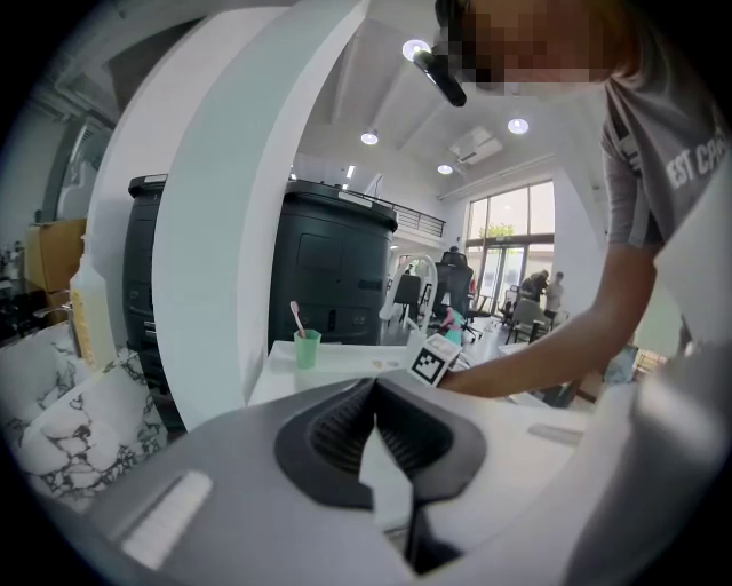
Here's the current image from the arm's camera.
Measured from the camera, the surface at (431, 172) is 5.7m away.
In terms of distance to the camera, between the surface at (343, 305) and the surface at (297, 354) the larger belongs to the surface at (343, 305).
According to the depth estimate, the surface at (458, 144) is 4.1m from the camera.
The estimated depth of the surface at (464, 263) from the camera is 2.0m.
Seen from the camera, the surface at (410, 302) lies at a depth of 2.5m.
